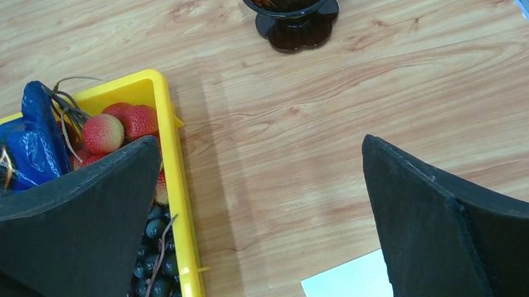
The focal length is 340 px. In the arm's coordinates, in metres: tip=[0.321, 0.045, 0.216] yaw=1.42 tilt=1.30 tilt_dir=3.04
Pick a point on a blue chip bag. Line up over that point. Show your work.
Blue chip bag: at (13, 157)
Where the gripper would land: (298, 204)
Gap right in the picture ≈ -0.248 m
Gap up in the picture ≈ 0.036 m
Picture right, in the arm's axes = (cos(yaw), sin(yaw)) = (cos(1.42), sin(1.42)) = (0.150, 0.989)
Picture up, in the arm's axes = (-sin(yaw), cos(yaw)) = (-0.989, 0.150)
Move = gap right · picture right + gap up · picture up = -0.248 · (0.150, 0.989) + 0.036 · (-0.989, 0.150) = (-0.073, -0.240) m
Goal = tip + move = (0.321, 0.045) + (-0.073, -0.240) = (0.248, -0.195) m
Distance to move = √((-0.073)² + (-0.240)²) = 0.251 m
Lined up before the move (within 0.02 m)? 0.251 ≥ 0.02, so no
